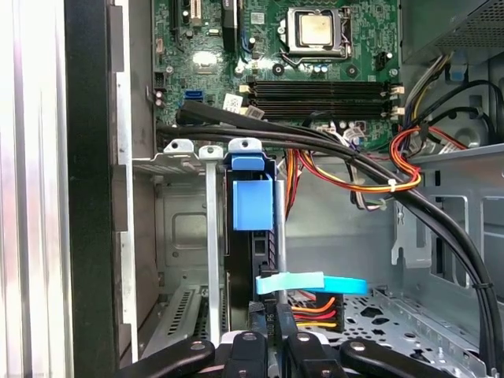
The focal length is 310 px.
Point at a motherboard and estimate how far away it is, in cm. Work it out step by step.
Position in the image: (291, 59)
Edges: (153, 75), (398, 75)
Size in pixels = 398 - 153 = 245 px
Physical size ~ 24.2 cm
Distance = focal length * physical size / size in pixels = 310 * 24.2 / 245 = 30.6 cm
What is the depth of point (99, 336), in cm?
14.1
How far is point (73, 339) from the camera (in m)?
0.14
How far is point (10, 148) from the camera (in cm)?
30.2
